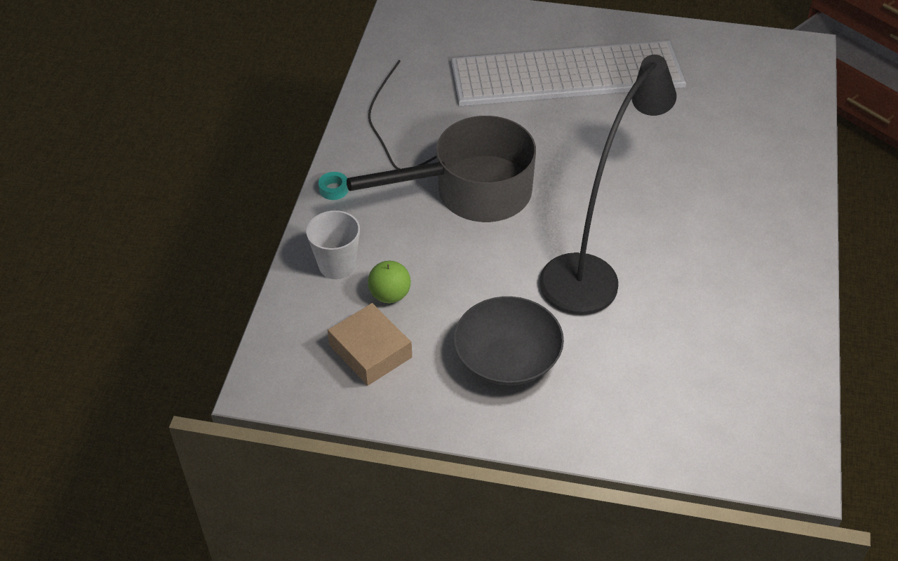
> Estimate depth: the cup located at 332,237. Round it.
2.0 m
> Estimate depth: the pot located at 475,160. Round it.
2.2 m
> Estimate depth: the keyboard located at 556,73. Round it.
2.3 m
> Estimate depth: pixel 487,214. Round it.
2.1 m
